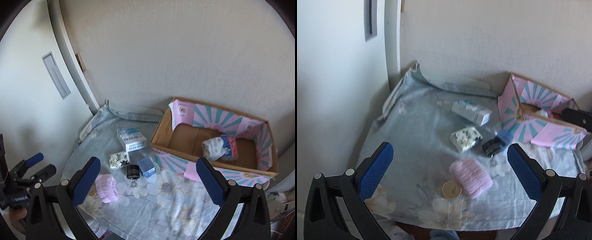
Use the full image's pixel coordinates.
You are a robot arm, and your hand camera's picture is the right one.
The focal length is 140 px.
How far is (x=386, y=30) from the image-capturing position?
31.5 centimetres

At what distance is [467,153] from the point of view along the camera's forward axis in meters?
0.316

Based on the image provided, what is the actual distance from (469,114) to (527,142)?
0.630 feet

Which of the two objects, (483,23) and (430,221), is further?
(483,23)

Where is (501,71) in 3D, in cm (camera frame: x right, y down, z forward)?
(17.5, -14.9, 37.1)

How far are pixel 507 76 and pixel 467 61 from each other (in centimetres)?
13.8

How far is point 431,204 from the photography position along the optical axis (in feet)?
0.742

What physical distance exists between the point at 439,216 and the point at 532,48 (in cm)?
48.5

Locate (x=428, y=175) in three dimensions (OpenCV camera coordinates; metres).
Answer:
(-0.034, 0.116, 0.265)

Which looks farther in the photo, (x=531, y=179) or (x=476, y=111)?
(x=476, y=111)

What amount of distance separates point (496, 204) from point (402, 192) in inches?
7.87

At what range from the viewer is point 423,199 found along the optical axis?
0.229m

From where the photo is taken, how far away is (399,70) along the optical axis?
1.323 feet

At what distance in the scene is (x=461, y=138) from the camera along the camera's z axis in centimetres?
31.5

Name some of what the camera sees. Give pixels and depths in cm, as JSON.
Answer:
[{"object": "round tan lid", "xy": [452, 189], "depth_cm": 24.9}, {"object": "small blue box", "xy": [504, 137], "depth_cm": 30.7}]

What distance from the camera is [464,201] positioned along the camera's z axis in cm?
23.9

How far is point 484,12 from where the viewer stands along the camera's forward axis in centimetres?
25.4

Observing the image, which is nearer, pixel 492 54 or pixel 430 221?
pixel 430 221
